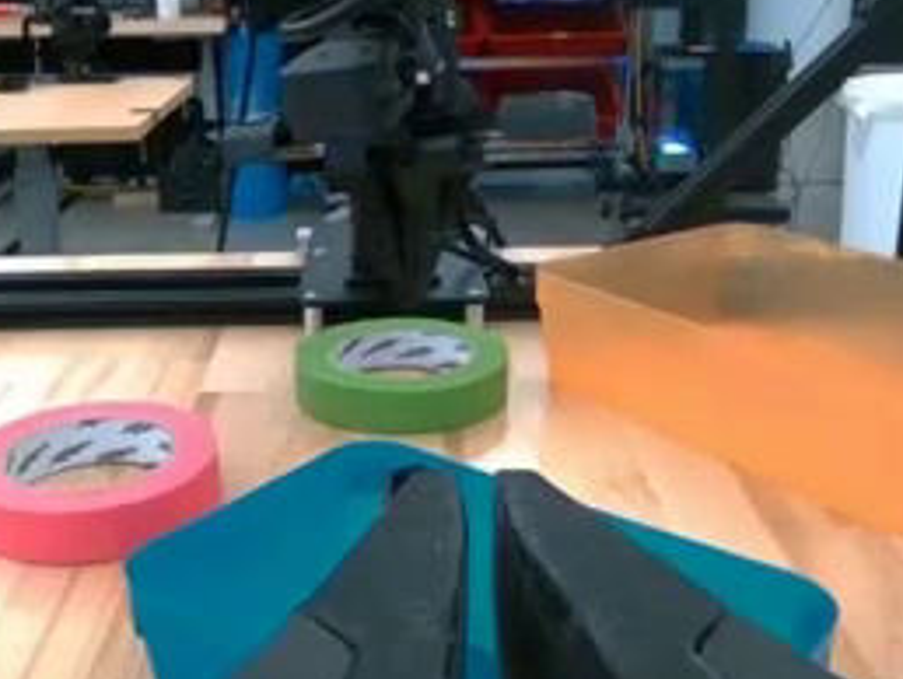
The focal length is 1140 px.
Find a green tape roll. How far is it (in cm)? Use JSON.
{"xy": [397, 376], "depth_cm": 59.8}
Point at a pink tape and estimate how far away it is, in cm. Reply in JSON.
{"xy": [40, 526], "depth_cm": 47.0}
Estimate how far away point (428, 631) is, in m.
0.07
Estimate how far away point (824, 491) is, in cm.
51.0
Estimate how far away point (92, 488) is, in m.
0.48
